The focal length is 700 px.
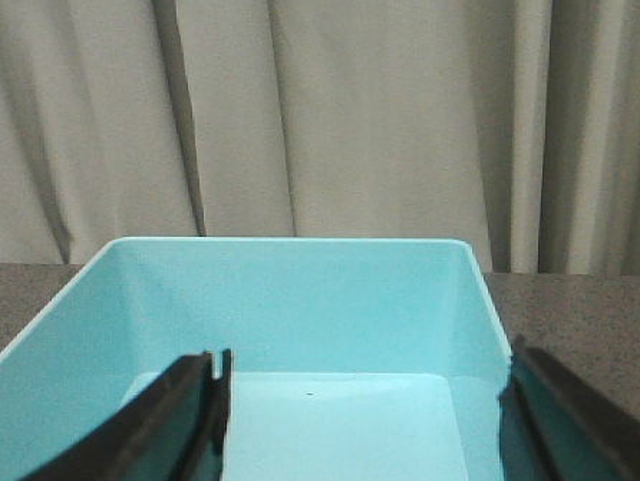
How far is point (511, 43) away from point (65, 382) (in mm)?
450

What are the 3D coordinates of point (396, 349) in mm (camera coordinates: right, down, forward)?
(54, 76, 490)

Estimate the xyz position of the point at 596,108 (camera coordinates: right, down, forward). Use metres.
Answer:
(0.247, -0.118, 0.619)

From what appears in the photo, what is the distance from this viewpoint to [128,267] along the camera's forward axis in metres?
0.48

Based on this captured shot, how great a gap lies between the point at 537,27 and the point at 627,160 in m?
0.16

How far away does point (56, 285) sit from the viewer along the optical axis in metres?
0.66

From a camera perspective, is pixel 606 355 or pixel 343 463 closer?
pixel 343 463

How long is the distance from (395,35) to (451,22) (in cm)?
4.8

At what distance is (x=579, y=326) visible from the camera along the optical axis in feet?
1.86

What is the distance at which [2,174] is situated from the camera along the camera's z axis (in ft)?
2.21

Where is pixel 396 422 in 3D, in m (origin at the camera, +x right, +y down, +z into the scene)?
(0.049, 0.115, 0.446)

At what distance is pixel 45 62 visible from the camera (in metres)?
0.64

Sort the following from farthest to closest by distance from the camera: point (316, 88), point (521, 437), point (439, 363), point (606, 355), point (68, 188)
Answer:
point (68, 188)
point (316, 88)
point (606, 355)
point (439, 363)
point (521, 437)

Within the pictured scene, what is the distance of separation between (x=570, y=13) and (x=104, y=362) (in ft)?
1.56

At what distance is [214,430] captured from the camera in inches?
4.37

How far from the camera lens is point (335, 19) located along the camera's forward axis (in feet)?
2.00

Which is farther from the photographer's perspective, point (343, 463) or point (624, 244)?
point (624, 244)

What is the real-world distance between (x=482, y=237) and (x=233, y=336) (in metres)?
0.28

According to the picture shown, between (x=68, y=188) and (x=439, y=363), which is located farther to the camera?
(x=68, y=188)

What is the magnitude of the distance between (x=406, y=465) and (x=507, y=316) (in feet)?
0.71

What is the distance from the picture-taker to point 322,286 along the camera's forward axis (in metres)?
0.48

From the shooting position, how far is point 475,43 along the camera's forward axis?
1.995 feet

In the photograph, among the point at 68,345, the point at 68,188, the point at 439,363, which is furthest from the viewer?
the point at 68,188
